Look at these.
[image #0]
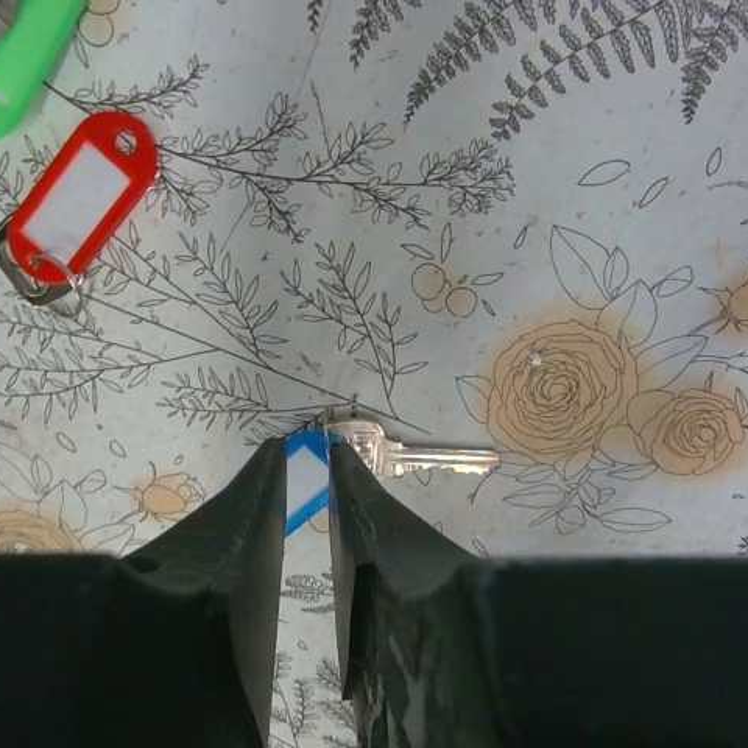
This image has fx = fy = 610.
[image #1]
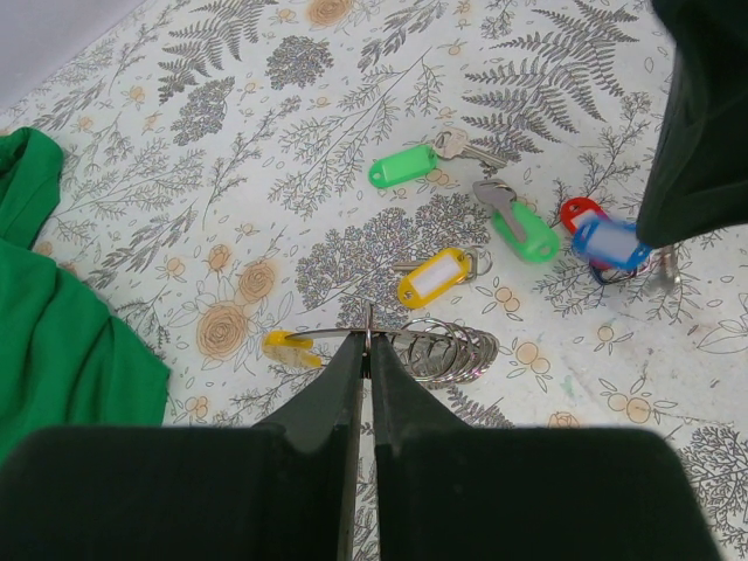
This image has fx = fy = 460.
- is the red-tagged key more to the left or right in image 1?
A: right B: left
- A
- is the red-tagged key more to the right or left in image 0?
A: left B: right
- A
